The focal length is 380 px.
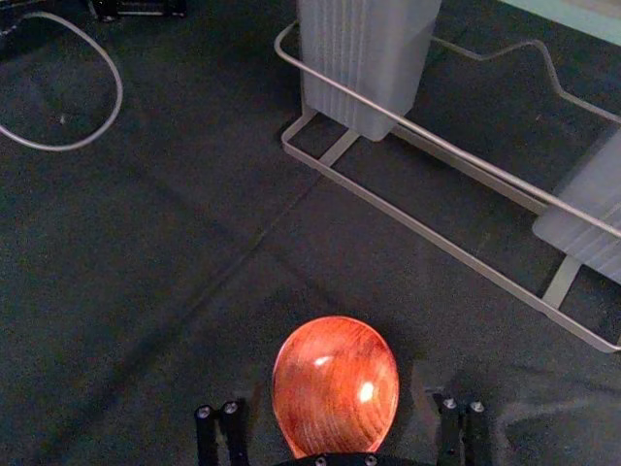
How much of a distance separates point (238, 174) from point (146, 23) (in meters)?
0.20

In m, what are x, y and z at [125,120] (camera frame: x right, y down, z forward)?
(-0.144, -0.088, 0.297)

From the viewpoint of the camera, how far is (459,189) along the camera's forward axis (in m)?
0.26

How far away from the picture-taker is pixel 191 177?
0.887 feet

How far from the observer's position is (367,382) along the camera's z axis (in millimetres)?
183

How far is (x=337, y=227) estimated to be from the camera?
24.8 cm

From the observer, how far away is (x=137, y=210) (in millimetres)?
259

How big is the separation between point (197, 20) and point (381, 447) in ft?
1.24

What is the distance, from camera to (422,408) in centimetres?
19.8

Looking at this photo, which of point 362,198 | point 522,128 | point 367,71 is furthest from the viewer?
point 522,128

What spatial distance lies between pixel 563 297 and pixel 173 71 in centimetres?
33.2

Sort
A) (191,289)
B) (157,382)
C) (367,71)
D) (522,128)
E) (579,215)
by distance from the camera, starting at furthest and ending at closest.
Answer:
(522,128) → (191,289) → (157,382) → (367,71) → (579,215)

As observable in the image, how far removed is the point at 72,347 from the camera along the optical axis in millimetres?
219

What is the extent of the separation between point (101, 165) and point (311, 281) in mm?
179

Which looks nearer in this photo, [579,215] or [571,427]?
[579,215]

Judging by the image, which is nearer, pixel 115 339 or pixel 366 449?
pixel 366 449

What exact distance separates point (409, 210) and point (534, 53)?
0.20m

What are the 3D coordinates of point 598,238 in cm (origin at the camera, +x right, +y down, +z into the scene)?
(12.9, 0.2, 16.9)

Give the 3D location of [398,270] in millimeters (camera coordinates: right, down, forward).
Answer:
(54, 22, 233)

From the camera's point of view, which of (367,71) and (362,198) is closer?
(367,71)

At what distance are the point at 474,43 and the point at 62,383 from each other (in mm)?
399

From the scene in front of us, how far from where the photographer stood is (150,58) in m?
0.33

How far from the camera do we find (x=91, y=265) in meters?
0.24
